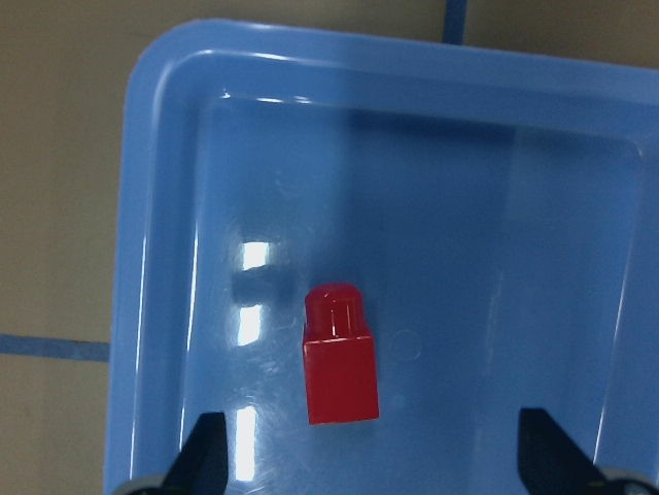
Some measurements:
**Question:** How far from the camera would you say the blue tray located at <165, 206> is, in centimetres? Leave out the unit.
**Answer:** 19.7

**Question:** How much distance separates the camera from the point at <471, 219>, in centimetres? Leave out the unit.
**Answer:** 22.2

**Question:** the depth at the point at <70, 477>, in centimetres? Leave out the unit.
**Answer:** 22.5

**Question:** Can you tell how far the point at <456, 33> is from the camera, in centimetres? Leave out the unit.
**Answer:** 21.1

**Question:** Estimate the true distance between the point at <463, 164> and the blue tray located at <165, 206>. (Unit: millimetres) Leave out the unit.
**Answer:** 133

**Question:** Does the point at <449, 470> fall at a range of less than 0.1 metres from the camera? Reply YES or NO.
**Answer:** NO

